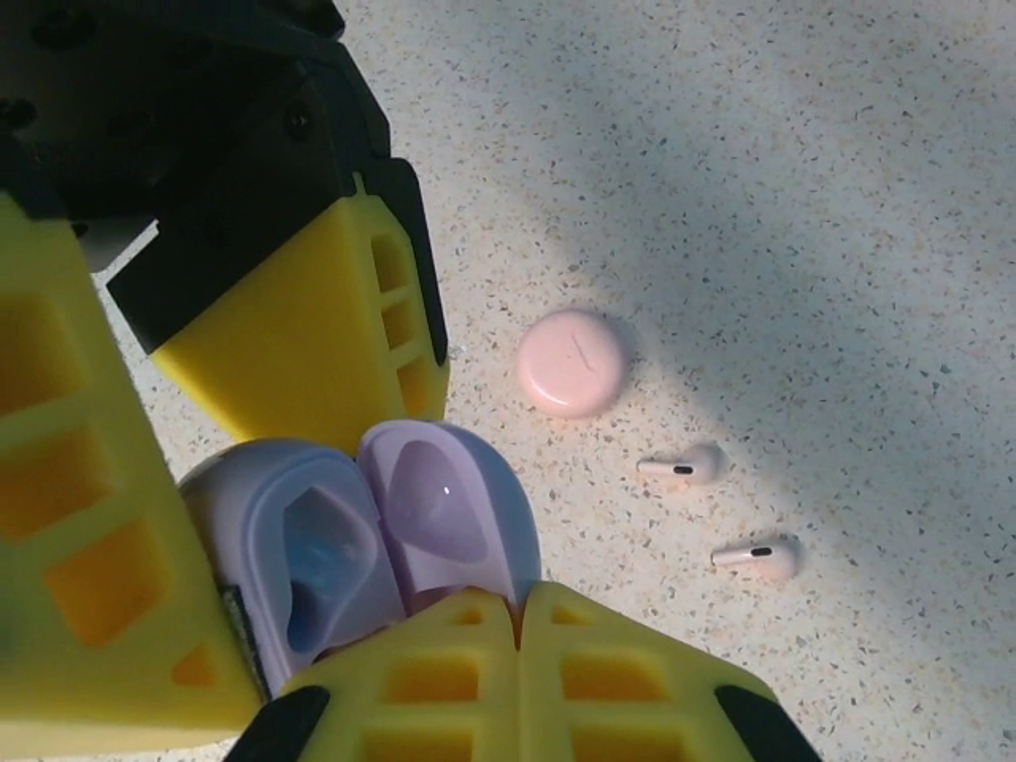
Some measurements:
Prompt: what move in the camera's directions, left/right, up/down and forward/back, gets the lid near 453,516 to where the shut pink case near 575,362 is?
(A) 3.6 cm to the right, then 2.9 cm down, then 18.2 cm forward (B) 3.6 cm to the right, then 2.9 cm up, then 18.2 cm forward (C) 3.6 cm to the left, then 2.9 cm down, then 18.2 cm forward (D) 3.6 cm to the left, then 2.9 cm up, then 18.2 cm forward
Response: B

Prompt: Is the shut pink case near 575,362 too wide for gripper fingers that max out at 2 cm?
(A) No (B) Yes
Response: B

